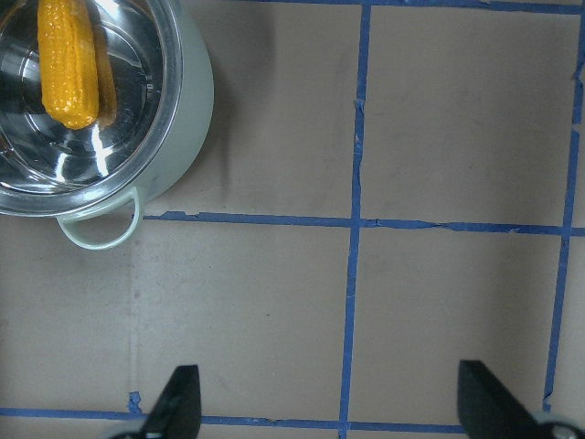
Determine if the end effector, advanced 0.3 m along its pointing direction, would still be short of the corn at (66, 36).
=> No
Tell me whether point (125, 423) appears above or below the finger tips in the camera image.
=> Below
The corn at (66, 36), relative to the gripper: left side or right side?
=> Left
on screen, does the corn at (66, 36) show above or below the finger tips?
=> Above
